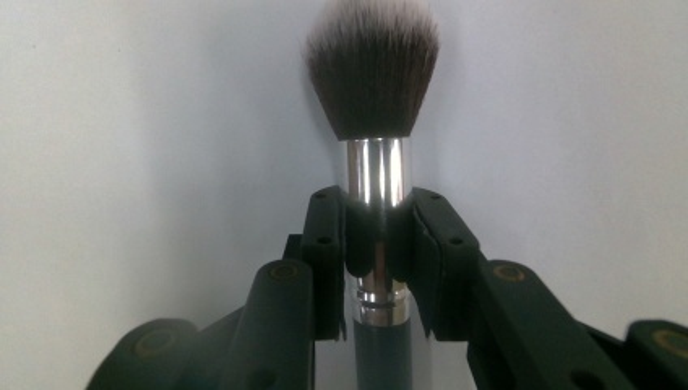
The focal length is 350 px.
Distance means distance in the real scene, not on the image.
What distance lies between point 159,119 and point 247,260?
0.166 ft

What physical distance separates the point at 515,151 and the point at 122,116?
11.9cm

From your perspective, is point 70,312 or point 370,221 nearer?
point 370,221

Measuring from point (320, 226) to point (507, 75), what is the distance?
0.234 feet

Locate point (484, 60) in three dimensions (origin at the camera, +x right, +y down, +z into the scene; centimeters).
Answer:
(4.0, -3.8, 10.1)

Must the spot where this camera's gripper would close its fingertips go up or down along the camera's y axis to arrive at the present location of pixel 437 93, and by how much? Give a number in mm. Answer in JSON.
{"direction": "up", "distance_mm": 36}

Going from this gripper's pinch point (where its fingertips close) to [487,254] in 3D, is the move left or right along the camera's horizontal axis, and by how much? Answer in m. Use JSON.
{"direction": "right", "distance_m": 0.036}

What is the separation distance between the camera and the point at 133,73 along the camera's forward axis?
0.343 ft

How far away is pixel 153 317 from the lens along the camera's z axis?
116 mm

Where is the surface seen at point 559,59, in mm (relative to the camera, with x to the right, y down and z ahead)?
(62, -38, 100)

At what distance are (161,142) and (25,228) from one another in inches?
2.15

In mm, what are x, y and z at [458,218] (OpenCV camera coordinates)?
(25, 5, 77)

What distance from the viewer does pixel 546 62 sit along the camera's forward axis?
100mm

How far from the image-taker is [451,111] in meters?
0.103

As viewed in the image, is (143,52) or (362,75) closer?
(362,75)

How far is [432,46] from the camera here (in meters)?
0.084

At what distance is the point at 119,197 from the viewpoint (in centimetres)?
11.0

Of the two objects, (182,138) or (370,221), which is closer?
(370,221)

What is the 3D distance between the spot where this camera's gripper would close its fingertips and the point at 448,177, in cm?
2.6

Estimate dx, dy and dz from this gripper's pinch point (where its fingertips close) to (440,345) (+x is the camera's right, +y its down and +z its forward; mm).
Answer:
(22, 42, 0)

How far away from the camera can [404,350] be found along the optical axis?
0.287ft

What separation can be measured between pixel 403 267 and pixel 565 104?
6.9 cm

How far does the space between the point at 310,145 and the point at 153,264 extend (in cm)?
6.4

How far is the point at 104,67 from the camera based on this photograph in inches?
4.11

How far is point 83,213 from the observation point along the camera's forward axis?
0.111 meters
